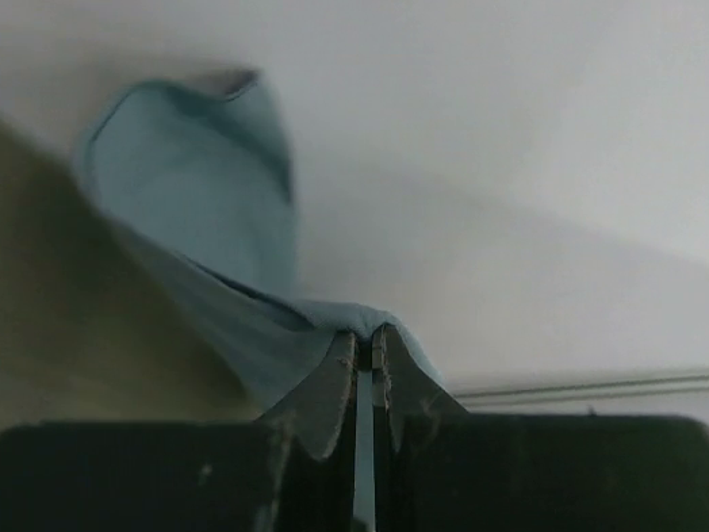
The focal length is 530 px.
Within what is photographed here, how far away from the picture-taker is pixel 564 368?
2.985 feet

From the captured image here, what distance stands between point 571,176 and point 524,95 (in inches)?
4.53

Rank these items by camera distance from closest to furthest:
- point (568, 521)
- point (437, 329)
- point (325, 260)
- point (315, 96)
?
point (568, 521) → point (315, 96) → point (325, 260) → point (437, 329)

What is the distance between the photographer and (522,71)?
0.40m

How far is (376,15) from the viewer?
37.9 cm

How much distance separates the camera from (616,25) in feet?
1.18

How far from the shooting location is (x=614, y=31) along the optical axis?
365 mm

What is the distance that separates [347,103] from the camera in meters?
0.45

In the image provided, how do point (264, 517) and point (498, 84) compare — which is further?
point (498, 84)

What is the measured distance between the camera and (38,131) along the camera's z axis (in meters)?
0.52

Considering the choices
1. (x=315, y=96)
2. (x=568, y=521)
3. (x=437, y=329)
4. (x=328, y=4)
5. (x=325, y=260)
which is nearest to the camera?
(x=568, y=521)

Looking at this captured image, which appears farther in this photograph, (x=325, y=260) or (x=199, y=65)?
(x=325, y=260)

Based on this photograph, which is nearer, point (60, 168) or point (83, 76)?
point (83, 76)

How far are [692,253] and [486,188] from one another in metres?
0.27

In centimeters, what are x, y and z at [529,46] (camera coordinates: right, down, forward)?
(13.0, -16.2, 38.4)

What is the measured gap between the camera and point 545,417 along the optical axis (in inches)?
1.35

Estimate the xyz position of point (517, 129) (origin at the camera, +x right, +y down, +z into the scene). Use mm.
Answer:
(142, -119, 454)

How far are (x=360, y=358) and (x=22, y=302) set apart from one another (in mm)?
466

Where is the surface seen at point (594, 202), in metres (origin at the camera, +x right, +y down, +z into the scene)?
(0.244, -0.065, 0.526)

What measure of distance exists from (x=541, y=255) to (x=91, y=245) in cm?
49.2

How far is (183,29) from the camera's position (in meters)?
0.41

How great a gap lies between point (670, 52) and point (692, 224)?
23.5 centimetres

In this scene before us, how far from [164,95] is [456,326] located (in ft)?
1.76
